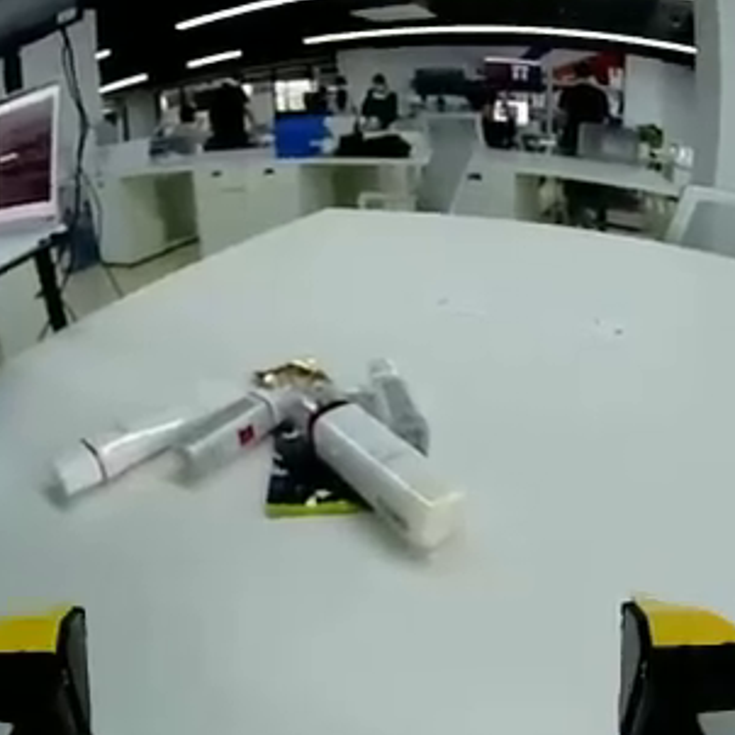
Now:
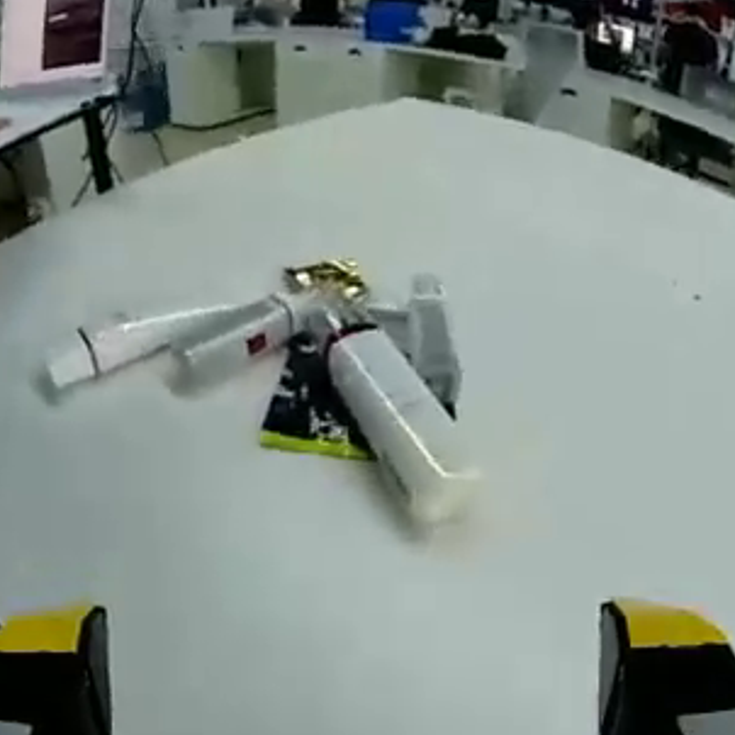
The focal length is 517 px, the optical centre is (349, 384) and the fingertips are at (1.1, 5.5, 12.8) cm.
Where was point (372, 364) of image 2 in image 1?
[352, 431]
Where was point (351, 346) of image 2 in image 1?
[331, 421]
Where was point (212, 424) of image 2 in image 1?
[218, 507]
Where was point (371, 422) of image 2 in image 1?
[360, 478]
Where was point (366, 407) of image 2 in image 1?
[353, 467]
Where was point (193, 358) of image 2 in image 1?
[195, 453]
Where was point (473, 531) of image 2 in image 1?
[469, 552]
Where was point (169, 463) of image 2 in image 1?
[188, 543]
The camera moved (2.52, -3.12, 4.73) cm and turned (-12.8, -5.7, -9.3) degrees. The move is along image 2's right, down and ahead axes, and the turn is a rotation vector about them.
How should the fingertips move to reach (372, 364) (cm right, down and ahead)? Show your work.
In image 1: (352, 431)
Lens distortion: small
Corrected for the turn = (352, 431) rotated by (12.8, 5.7, 9.3) degrees = (405, 319)
Shift in y = 319 − 364 = -45 px
Pixels from centre = 319 − 384 = -65 px
Depth = (focal length × move down − pixels from centre × move ahead) ÷ shift = (517 × (-3.12) − (-65) × 4.73) ÷ (-45) = (-1613.04 − (-307.45)) ÷ (-45) = -1305.59 ÷ (-45) = 29.0 cm
Right of the camera = (x − centre x) × depth ÷ focal length = (372 − 349) × 29.0 ÷ 517 = 1.3 cm
Down from the camera = (y − centre y) × depth ÷ focal length = (364 − 384) × 29.0 ÷ 517 = -1.1 cm
Offset = (right, down, depth) − fingertips = (1.3, -1.1, 29.0) − (1.1, 5.5, 12.8) = (0.2, -6.6, 16.2) cm
Between the fingers? no
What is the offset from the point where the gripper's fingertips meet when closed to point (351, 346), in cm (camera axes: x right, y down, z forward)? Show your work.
In image 1: (331, 421)
Lens distortion: small
Corrected for the turn = (331, 421) rotated by (12.8, 5.7, 9.3) degrees = (386, 306)
Shift in y = 306 − 346 = -40 px
Pixels from centre = 306 − 384 = -78 px
Depth = (focal length × move down − pixels from centre × move ahead) ÷ shift = (517 × (-3.12) − (-78) × 4.73) ÷ (-40) = (-1613.04 − (-368.94)) ÷ (-40) = -1244.1 ÷ (-40) = 31.1 cm
Right of the camera = (x − centre x) × depth ÷ focal length = (351 − 349) × 31.1 ÷ 517 = 0.1 cm
Down from the camera = (y − centre y) × depth ÷ focal length = (346 − 384) × 31.1 ÷ 517 = -2.3 cm
Offset = (right, down, depth) − fingertips = (0.1, -2.3, 31.1) − (1.1, 5.5, 12.8) = (-1.0, -7.8, 18.3) cm
Between the fingers? no
